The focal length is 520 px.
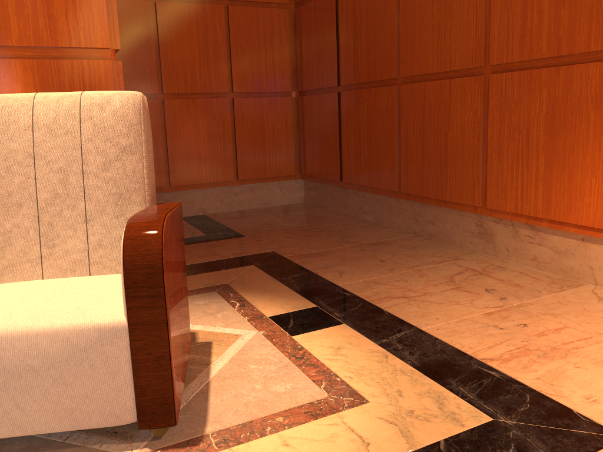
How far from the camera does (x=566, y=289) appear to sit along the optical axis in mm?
2471

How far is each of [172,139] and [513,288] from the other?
3.11 metres

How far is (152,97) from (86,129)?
2891 mm

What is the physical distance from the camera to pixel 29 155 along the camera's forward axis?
166 cm

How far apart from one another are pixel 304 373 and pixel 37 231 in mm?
985

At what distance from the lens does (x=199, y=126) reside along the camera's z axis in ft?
15.2

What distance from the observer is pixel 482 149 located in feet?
9.87

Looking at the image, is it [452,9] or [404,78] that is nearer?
[452,9]

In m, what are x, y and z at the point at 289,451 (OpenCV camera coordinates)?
(-0.03, 0.64, 1.35)

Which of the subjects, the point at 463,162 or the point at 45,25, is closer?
the point at 45,25

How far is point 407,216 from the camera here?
3.77 m

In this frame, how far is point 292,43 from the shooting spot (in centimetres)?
494

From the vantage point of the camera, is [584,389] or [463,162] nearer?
[584,389]

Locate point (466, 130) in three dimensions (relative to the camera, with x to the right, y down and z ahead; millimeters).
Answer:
(975, -443, 3090)

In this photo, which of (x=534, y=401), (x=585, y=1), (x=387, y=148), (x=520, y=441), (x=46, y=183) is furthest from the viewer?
(x=387, y=148)

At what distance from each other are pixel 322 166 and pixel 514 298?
2594 mm

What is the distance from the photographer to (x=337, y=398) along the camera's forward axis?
1594 mm

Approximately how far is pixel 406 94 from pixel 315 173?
152cm

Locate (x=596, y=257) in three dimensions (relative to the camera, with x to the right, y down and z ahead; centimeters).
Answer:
(141, 25, 249)

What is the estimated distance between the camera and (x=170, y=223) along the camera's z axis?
59.6 inches

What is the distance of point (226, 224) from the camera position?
14.1 ft

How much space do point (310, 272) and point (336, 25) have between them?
2362 mm

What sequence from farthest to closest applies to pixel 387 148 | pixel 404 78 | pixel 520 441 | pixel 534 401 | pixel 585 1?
pixel 387 148 > pixel 404 78 > pixel 585 1 > pixel 534 401 > pixel 520 441
